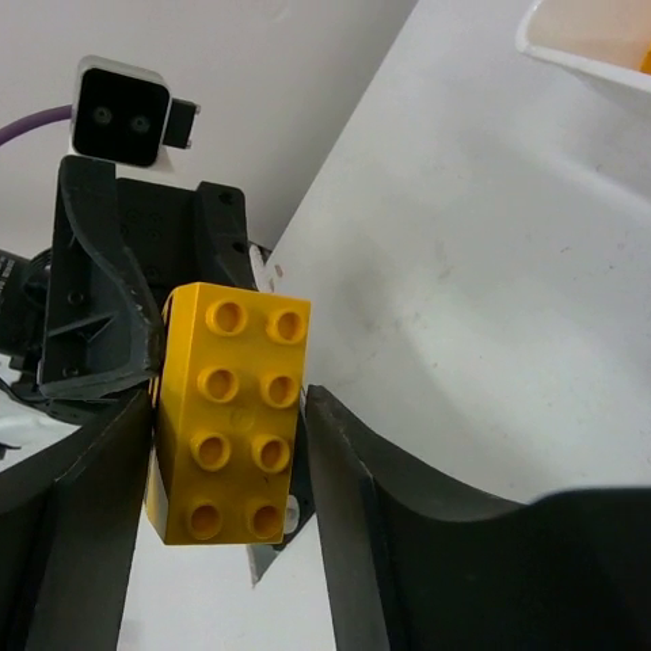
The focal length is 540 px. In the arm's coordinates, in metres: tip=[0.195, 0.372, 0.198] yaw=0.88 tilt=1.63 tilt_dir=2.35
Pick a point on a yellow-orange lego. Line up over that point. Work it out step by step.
Yellow-orange lego: at (225, 392)
Going straight down, the gripper lands at: (620, 539)
Offset right in the image: about 0.012 m (measured in the arm's xy plane; from this camera angle, the point appears left of the landing spot)
Offset up in the image: about -0.010 m (measured in the arm's xy plane; from this camera angle, the point appears above the landing spot)
Image right, in the arm's axes = (cos(yaw), sin(yaw)) = (cos(0.88), sin(0.88)) = (0.637, 0.771)
Image up, in the arm's axes = (-sin(yaw), cos(yaw)) = (-0.771, 0.637)
Move = offset right * image right + offset up * image up = 0.012 * (0.637, 0.771) + (-0.010) * (-0.771, 0.637) = (0.015, 0.003) m
Target = tip + move = (0.195, 0.372) + (0.015, 0.003) = (0.210, 0.375) m
Length of the move = sqrt(0.015^2 + 0.003^2) = 0.015 m
Lined up already (within 0.02 m)? 0.015 < 0.02, so yes
